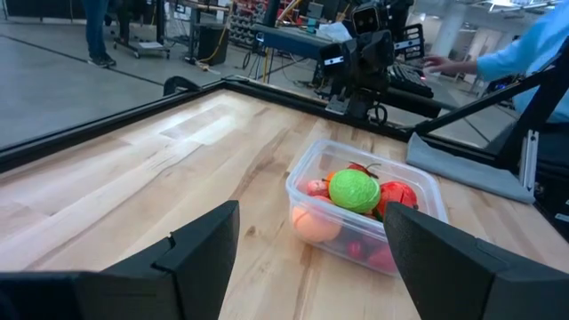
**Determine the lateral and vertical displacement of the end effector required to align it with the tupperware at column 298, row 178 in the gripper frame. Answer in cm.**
Right 0.2 centimetres; down 7.8 centimetres.

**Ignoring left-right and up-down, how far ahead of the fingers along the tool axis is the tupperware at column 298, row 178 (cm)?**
21.7 centimetres.

